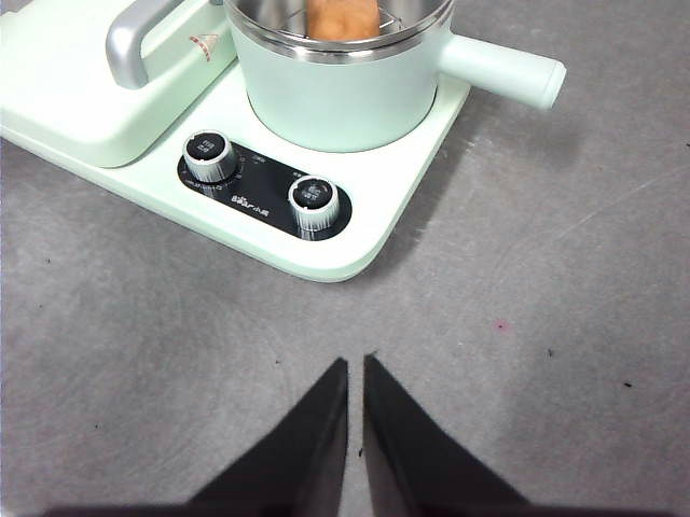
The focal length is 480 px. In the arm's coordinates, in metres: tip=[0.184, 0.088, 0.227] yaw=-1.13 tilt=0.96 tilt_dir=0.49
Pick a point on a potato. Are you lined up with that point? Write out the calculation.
Potato: at (343, 16)
Spot straight below the gripper: (371, 497)
Gap right in the image: about -0.014 m
Gap up in the image: about 0.264 m
Image right, in the arm's axes = (cos(yaw), sin(yaw)) = (cos(-1.13), sin(-1.13)) = (0.427, -0.904)
Image up, in the arm's axes = (-sin(yaw), cos(yaw)) = (0.904, 0.427)
Move = gap right * image right + gap up * image up = -0.014 * (0.427, -0.904) + 0.264 * (0.904, 0.427) = (0.233, 0.125) m
Goal = tip + move = (0.184, 0.088) + (0.233, 0.125) = (0.417, 0.213) m
Distance to move = sqrt(0.233^2 + 0.125^2) = 0.264 m
Lined up (within 0.02 m)? 0.264 >= 0.02, so no
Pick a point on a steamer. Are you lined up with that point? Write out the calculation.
Steamer: at (345, 97)
Spot straight below the gripper: (371, 497)
Gap right in the image: about -0.013 m
Gap up in the image: about 0.218 m
Image right, in the arm's axes = (cos(yaw), sin(yaw)) = (cos(-1.13), sin(-1.13)) = (0.427, -0.904)
Image up, in the arm's axes = (-sin(yaw), cos(yaw)) = (0.904, 0.427)
Move = gap right * image right + gap up * image up = -0.013 * (0.427, -0.904) + 0.218 * (0.904, 0.427) = (0.192, 0.105) m
Goal = tip + move = (0.184, 0.088) + (0.192, 0.105) = (0.376, 0.193) m
Distance to move = sqrt(0.192^2 + 0.105^2) = 0.219 m
Lined up (within 0.02 m)? 0.219 >= 0.02, so no
